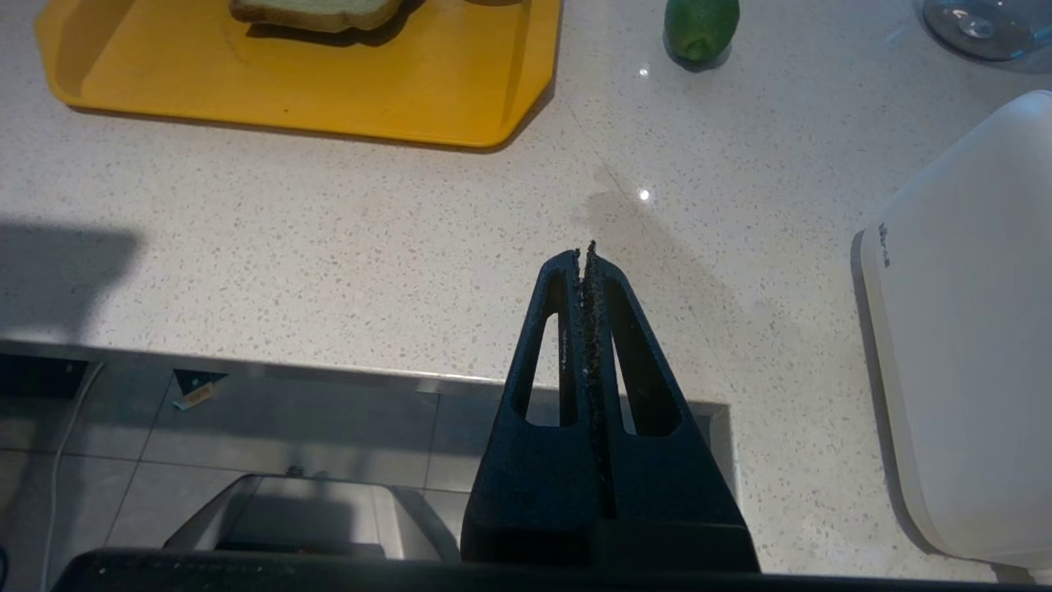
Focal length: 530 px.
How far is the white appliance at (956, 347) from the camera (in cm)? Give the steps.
Actual size ~ 23.3 cm
Opposite edges: (956, 144), (956, 555)
Size in the image = 555 - 144 = 411 px
Depth = focal length * actual size / size in the image = 530 * 23.3 / 411 = 30.0 cm
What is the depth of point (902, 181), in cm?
42.9
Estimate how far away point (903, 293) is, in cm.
32.7
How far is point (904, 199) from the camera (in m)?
0.34
